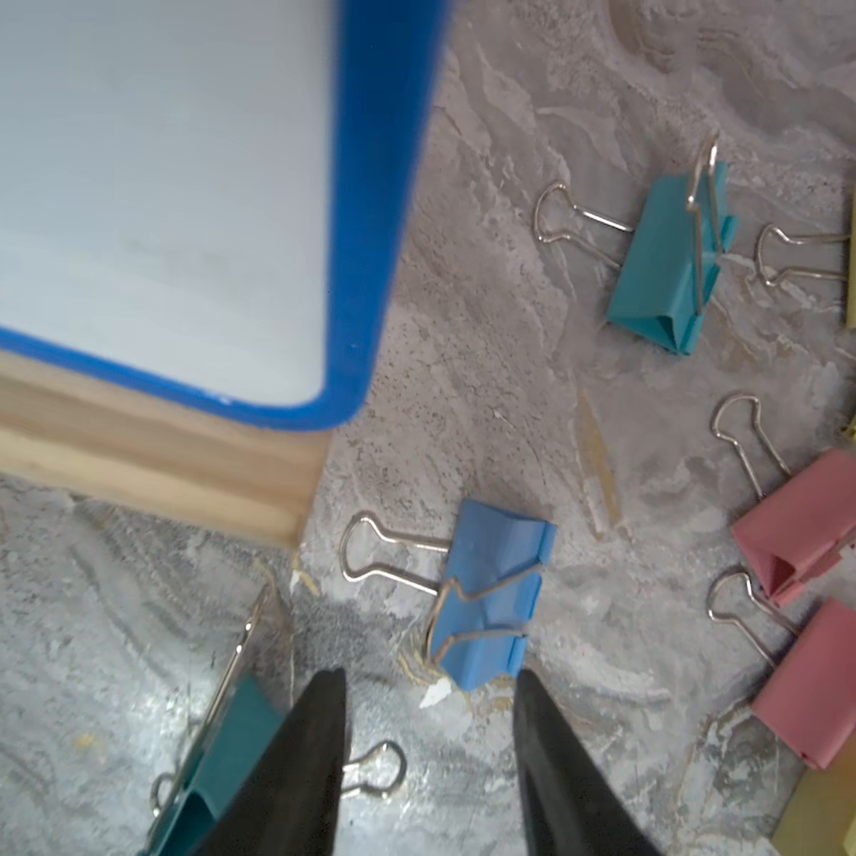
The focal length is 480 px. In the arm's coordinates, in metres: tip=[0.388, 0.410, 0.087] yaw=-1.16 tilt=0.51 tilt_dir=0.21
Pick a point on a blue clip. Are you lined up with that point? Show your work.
Blue clip: pixel (496, 551)
Spot straight below the gripper: (409, 587)
Gap right in the image ≈ 0.028 m
Gap up in the image ≈ 0.014 m
Image right, in the arm's axes = (cos(yaw), sin(yaw)) = (cos(-1.16), sin(-1.16)) = (0.399, -0.917)
Image up, in the arm's axes = (-sin(yaw), cos(yaw)) = (0.917, 0.399)
Move = gap right × image right + gap up × image up = 0.028 × (0.399, -0.917) + 0.014 × (0.917, 0.399) = (0.024, -0.020) m
Target = tip + move = (0.388, 0.410) + (0.024, -0.020) = (0.412, 0.390) m
Length of the move = √(0.024² + (-0.020)²) = 0.031 m
Lined up (within 0.02 m)? 0.031 ≥ 0.02, so no
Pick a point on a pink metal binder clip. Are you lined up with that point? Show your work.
Pink metal binder clip: pixel (824, 685)
Spot straight below the gripper: (409, 587)
Gap right in the image ≈ 0.148 m
Gap up in the image ≈ -0.032 m
Image right, in the arm's axes = (cos(yaw), sin(yaw)) = (cos(-1.16), sin(-1.16)) = (0.399, -0.917)
Image up, in the arm's axes = (-sin(yaw), cos(yaw)) = (0.917, 0.399)
Move = gap right × image right + gap up × image up = 0.148 × (0.399, -0.917) + (-0.032) × (0.917, 0.399) = (0.030, -0.148) m
Target = tip + move = (0.388, 0.410) + (0.030, -0.148) = (0.418, 0.262) m
Length of the move = √(0.030² + (-0.148)²) = 0.151 m
Lined up (within 0.02 m)? 0.151 ≥ 0.02, so no
